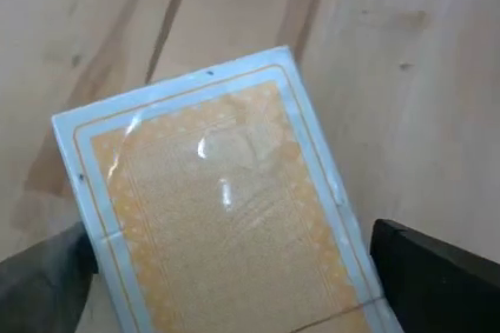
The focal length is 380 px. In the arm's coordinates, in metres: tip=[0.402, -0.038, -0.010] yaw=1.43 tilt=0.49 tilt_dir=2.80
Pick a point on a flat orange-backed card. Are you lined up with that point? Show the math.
Flat orange-backed card: at (222, 213)
Where the gripper would land: (236, 236)
Offset right in the picture ≈ -0.007 m
Offset up in the picture ≈ 0.006 m
Picture right, in the arm's axes = (cos(yaw), sin(yaw)) = (cos(1.43), sin(1.43)) = (0.140, 0.990)
Picture up, in the arm's axes = (-sin(yaw), cos(yaw)) = (-0.990, 0.140)
Move = offset right × picture right + offset up × picture up = -0.007 × (0.140, 0.990) + 0.006 × (-0.990, 0.140) = (-0.007, -0.006) m
Goal = tip + move = (0.402, -0.038) + (-0.007, -0.006) = (0.395, -0.044) m
Distance to move = √((-0.007)² + (-0.006)²) = 0.009 m
Lined up (within 0.02 m)? 0.009 < 0.02, so yes
